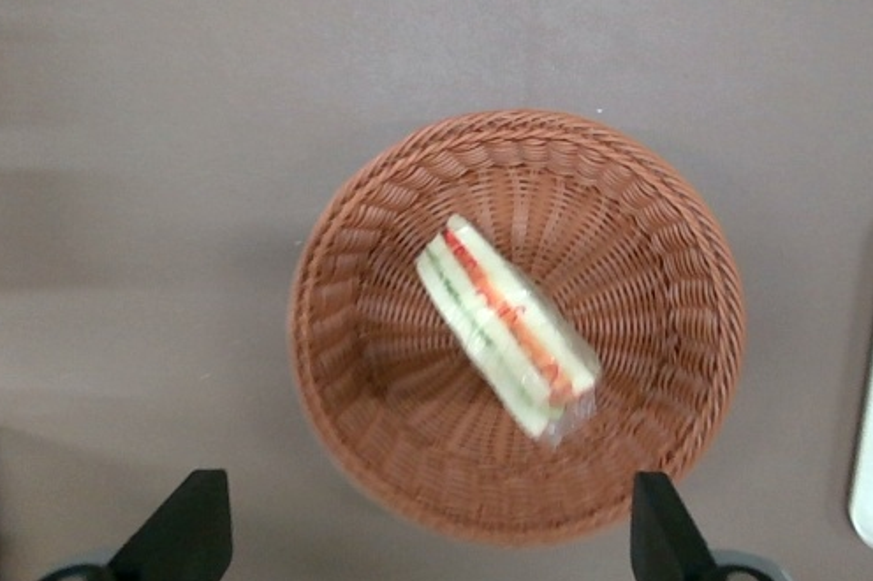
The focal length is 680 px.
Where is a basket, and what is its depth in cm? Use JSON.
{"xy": [358, 227], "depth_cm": 44.3}
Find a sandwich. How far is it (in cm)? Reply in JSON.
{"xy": [504, 326], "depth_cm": 39.6}
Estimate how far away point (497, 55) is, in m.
0.460
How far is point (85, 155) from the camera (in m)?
0.475
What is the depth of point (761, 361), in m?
0.497
